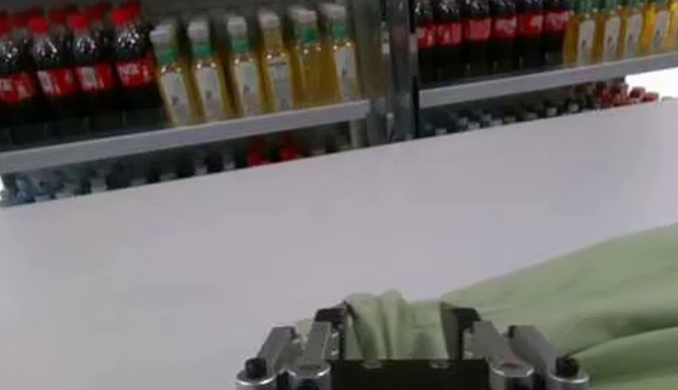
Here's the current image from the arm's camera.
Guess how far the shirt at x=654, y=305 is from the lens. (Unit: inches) About 9.4 in from the camera.
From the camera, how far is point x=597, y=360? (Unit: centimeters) About 21.7 cm.
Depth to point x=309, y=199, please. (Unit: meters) 0.441 m, roughly.
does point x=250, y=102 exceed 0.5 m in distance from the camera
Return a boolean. true
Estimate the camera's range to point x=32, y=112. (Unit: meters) 0.946 m or so.
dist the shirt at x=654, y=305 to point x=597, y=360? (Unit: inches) ~2.1 in
